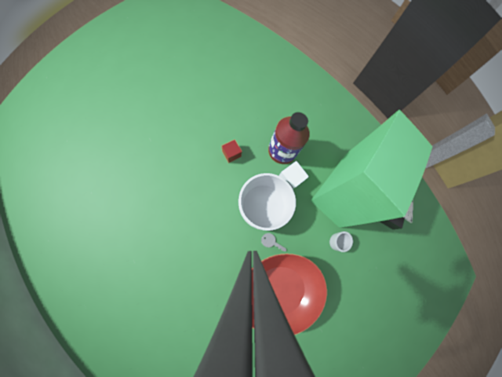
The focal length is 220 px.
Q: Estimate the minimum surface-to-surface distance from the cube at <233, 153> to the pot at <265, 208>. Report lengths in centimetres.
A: 6 cm.
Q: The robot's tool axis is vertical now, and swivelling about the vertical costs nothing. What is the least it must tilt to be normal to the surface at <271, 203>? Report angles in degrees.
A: 0°.
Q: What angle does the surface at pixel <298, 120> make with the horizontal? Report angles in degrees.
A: 0°.
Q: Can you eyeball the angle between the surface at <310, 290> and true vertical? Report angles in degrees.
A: 50°.
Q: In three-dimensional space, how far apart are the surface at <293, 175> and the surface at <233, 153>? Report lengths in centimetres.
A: 12 cm.
